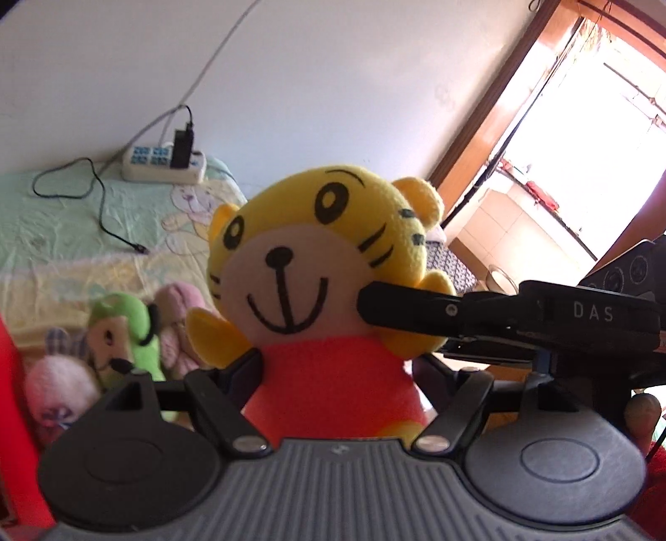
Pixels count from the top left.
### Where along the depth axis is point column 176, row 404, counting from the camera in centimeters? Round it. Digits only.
9

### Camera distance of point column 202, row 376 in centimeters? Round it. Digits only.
9

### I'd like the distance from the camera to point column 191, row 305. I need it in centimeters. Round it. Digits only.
30

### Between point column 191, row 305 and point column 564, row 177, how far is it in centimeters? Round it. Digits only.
235

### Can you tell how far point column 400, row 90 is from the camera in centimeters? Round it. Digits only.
80

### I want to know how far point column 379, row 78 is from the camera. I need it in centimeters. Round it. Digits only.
73

